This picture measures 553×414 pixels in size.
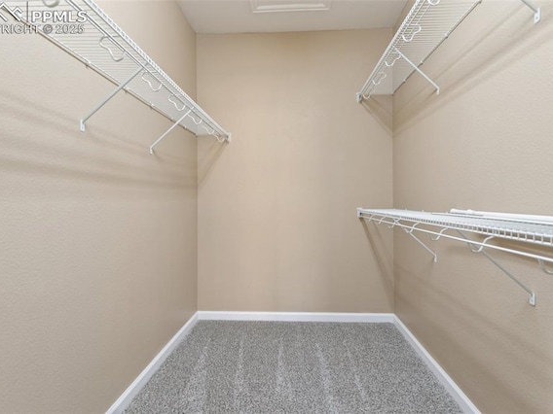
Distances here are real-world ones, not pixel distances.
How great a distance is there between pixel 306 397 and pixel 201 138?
2.03m

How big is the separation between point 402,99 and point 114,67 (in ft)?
6.27

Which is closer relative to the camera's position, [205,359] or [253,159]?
[205,359]

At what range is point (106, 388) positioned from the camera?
47.9 inches

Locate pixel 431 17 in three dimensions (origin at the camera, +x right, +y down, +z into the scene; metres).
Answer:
(0.79, -0.97, 1.42)

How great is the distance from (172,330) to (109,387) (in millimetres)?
677

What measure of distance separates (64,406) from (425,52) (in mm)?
2380

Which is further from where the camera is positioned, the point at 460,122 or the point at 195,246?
the point at 195,246

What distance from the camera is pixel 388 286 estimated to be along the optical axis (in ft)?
7.64

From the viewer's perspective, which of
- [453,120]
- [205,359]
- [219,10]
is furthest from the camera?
[219,10]

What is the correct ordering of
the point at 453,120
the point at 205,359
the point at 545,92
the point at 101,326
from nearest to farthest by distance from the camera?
the point at 545,92 < the point at 101,326 < the point at 453,120 < the point at 205,359

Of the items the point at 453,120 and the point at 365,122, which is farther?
the point at 365,122

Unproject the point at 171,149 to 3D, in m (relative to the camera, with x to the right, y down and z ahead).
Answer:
(-0.72, -0.40, 1.91)

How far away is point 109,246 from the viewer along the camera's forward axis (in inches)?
48.6

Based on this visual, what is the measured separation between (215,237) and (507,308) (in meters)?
1.96

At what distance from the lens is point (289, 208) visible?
7.78ft

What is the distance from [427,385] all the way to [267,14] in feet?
8.79

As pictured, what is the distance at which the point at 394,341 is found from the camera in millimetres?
1988

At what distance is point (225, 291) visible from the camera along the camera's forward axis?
2394 millimetres

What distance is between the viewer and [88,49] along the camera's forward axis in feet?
3.45

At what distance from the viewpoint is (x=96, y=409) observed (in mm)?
1153

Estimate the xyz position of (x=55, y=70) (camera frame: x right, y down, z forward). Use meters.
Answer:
(-0.76, -0.47, 0.95)

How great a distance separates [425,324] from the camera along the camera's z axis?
1.75 metres
